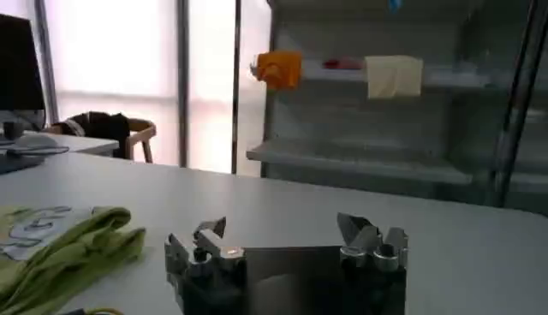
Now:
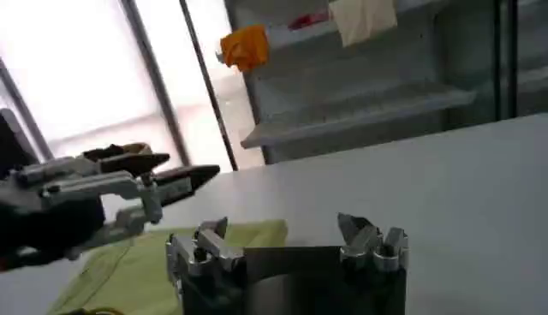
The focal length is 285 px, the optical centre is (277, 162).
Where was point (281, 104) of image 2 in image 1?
[292, 129]
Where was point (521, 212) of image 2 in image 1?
[490, 286]
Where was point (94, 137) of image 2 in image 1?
[104, 100]
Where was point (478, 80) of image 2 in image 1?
[477, 167]
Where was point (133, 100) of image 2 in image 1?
[154, 79]
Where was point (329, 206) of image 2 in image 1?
[323, 232]
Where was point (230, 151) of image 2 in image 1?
[235, 157]
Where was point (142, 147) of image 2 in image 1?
[148, 127]
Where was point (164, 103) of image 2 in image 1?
[183, 92]
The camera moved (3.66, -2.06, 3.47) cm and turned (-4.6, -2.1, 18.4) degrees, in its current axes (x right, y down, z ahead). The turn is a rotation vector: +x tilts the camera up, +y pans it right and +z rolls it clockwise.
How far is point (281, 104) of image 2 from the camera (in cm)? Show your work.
Same point in image 1: (292, 129)
Lens distortion: small
With the camera's turn undone = (292, 129) rotated by (4.6, 2.1, -18.4) degrees = (288, 101)
Shift in x = 288 - 281 = 7 px, too small to triangulate
Estimated depth: about 151.1 cm
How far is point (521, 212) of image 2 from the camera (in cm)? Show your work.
Same point in image 1: (490, 286)
Lens distortion: small
With the camera's turn undone = (490, 286) rotated by (4.6, 2.1, -18.4) degrees = (527, 189)
Shift in y = 189 - 212 = -23 px
Pixels from centre = 189 - 162 = 27 px
Depth = (focal length * move down - pixels from centre * move ahead) / shift = (285 * (-2.06) - 27 * 3.47) / (-23) = (-587.1 - 93.69) / (-23) = -680.79 / (-23) = 29.6 cm
